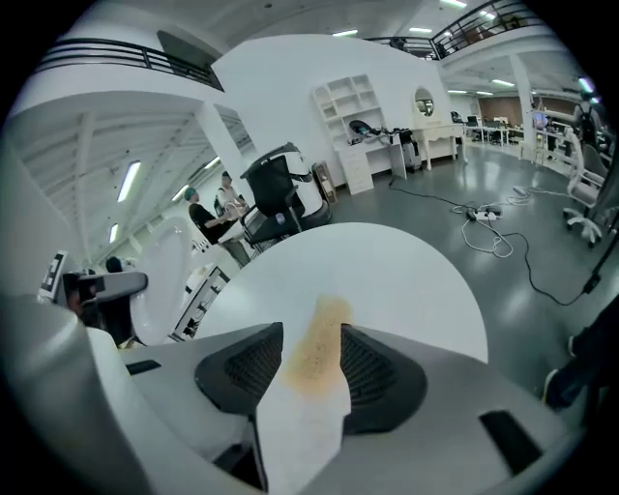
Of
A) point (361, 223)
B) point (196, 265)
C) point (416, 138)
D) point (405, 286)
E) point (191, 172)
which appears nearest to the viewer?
point (405, 286)

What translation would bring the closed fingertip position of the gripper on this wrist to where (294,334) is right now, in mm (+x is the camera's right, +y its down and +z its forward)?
(-15, 67, 88)

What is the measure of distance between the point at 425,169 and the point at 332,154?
67.66 inches

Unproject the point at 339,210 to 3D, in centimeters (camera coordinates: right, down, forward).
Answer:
(44.0, -59.2, 204.4)

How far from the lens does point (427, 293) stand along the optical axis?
0.497 feet

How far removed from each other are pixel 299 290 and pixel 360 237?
16.3cm

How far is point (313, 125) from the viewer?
2050 millimetres

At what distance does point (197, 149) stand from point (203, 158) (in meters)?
0.635

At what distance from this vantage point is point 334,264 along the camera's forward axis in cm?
27.1

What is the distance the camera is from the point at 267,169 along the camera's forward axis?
1349 mm

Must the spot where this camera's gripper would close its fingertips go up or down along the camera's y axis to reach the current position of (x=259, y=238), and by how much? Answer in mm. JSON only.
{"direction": "up", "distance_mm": 166}

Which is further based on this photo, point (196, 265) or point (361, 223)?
point (196, 265)

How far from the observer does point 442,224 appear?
40.96 inches

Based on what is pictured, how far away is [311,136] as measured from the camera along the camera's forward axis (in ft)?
7.136

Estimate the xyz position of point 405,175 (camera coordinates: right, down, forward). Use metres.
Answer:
(1.585, -1.249, 1.989)

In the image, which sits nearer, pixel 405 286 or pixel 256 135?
pixel 405 286

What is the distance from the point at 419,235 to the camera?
109.7 cm

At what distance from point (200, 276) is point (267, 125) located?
2.666 m

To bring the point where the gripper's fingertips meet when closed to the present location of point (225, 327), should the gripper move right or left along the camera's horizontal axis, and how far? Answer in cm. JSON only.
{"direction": "left", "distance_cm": 16.7}

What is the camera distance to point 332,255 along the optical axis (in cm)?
29.0

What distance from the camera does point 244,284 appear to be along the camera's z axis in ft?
1.115

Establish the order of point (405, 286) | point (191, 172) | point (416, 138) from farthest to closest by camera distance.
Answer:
point (191, 172), point (416, 138), point (405, 286)

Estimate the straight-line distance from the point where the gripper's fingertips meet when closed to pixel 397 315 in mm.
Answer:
126

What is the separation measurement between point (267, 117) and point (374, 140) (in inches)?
73.65

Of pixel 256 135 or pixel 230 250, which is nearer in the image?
pixel 230 250

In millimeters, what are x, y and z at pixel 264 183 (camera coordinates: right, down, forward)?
(-467, -705, 1395)

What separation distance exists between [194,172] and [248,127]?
9.849ft
